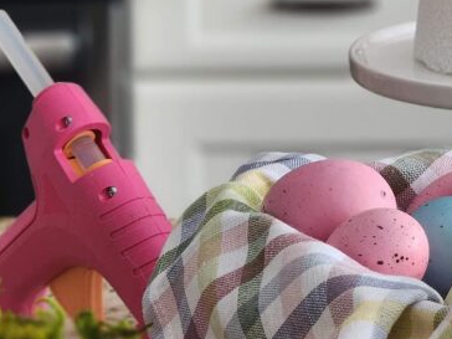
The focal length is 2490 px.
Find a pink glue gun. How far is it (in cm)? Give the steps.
Pixel: (72, 203)
Edges: (4, 11), (98, 314)
Span in the image = √((98 - 4)² + (314 - 11)²) = 317 px
Actual span ≈ 15.6 cm
Depth = focal length × actual span / span in the image = 2490 × 15.6 / 317 = 122.5 cm
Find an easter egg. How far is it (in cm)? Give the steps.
Pixel: (327, 195)
Edges: (263, 206), (389, 184)
Span in the image = √((389 - 263)² + (206 - 184)²) = 128 px
Actual span ≈ 6.0 cm
Depth = focal length × actual span / span in the image = 2490 × 6.0 / 128 = 116.7 cm
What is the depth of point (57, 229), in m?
1.23
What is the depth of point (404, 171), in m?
1.25
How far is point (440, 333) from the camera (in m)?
1.03
